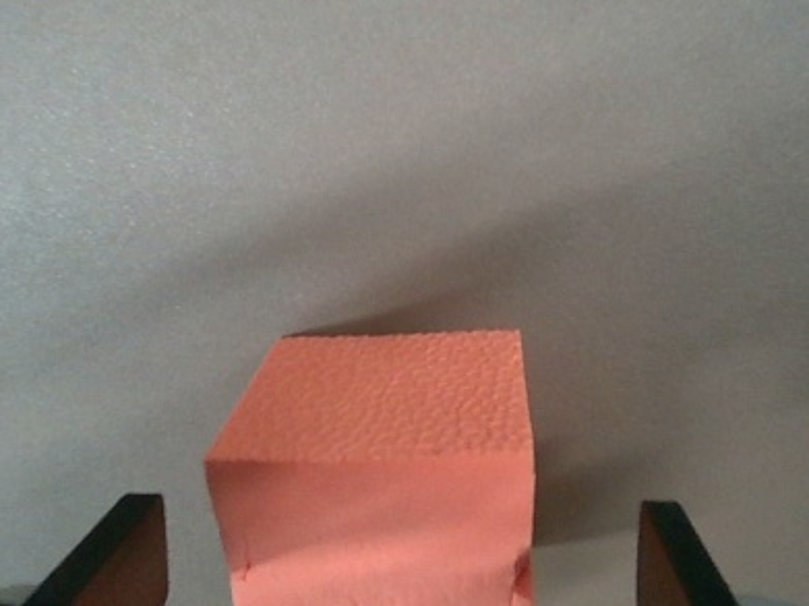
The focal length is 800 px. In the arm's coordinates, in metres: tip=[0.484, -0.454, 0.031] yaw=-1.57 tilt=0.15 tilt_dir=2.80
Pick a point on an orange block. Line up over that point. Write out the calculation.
Orange block: at (371, 462)
Going straight down, the gripper lands at: (403, 545)
Error right in the picture ≈ -0.002 m
Error up in the picture ≈ 0.030 m
Picture right, in the arm's axes = (cos(yaw), sin(yaw)) = (cos(-1.57), sin(-1.57)) = (0.001, -1.000)
Picture up, in the arm's axes = (-sin(yaw), cos(yaw)) = (1.000, 0.001)
Move = error right × picture right + error up × picture up = -0.002 × (0.001, -1.000) + 0.030 × (1.000, 0.001) = (0.030, 0.002) m
Target = tip + move = (0.484, -0.454) + (0.030, 0.002) = (0.514, -0.452) m
Length of the move = √(0.030² + 0.002²) = 0.030 m
Lined up to begin with (within 0.02 m)? 0.030 ≥ 0.02, so no
